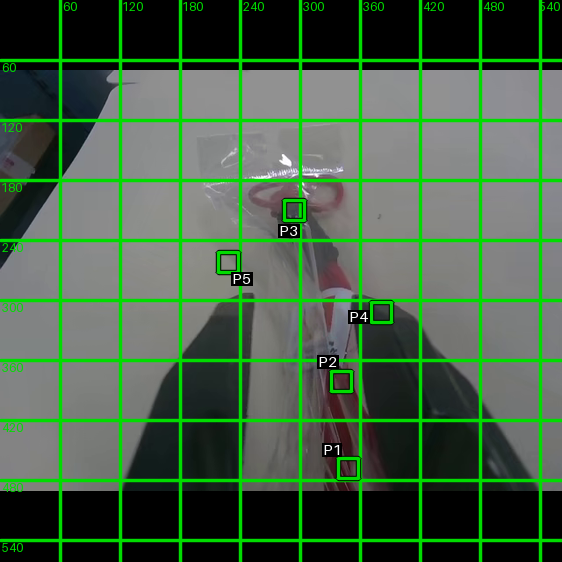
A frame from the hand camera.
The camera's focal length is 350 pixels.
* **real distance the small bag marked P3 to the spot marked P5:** 3 cm
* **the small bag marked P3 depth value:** 14 cm
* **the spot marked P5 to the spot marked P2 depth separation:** 3 cm
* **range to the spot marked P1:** 9 cm
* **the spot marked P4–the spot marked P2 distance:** 3 cm
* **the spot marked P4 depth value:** 8 cm
